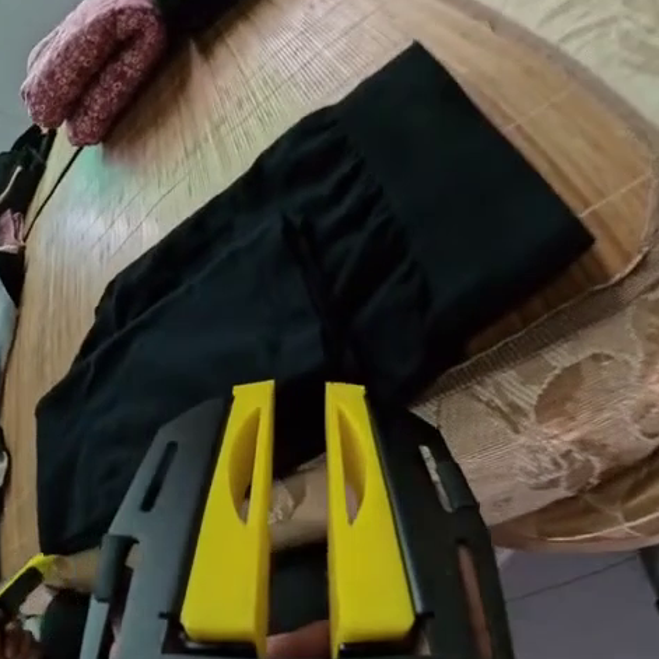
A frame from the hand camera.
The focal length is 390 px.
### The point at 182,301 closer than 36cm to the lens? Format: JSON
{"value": true}

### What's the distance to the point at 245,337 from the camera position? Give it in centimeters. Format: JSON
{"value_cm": 22.8}

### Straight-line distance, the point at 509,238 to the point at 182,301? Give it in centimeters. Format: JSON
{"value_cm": 21.9}

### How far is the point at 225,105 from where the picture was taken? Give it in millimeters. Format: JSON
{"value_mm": 376}

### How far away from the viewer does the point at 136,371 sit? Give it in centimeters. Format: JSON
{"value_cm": 28.8}

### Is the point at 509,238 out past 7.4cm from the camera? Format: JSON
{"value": true}

